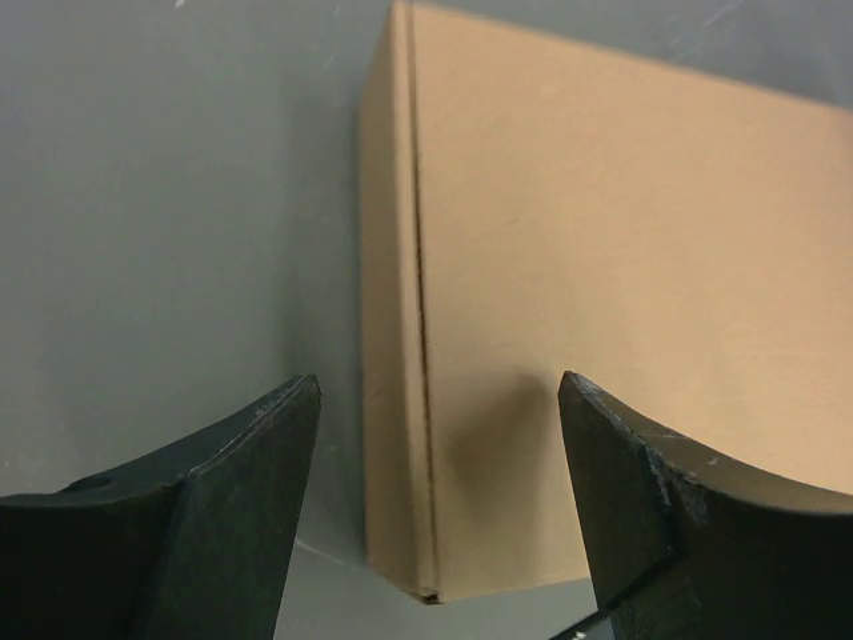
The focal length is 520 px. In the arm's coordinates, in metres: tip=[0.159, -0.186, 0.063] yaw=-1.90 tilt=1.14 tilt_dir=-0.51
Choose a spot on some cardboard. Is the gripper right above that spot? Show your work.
Cardboard: pixel (623, 220)
Going straight down, the gripper lands at: (436, 388)
Gap right in the picture ≈ 0.066 m
Gap up in the picture ≈ 0.058 m
Picture right, in the arm's axes = (cos(yaw), sin(yaw)) = (cos(-1.90), sin(-1.90)) = (-0.323, -0.946)
Picture up, in the arm's axes = (-sin(yaw), cos(yaw)) = (0.946, -0.323)
Move = gap right × picture right + gap up × picture up = 0.066 × (-0.323, -0.946) + 0.058 × (0.946, -0.323) = (0.034, -0.081) m
Goal = tip + move = (0.159, -0.186) + (0.034, -0.081) = (0.193, -0.267) m
Distance to move = √(0.034² + (-0.081)²) = 0.088 m
Lined up (within 0.02 m)? 0.088 ≥ 0.02, so no
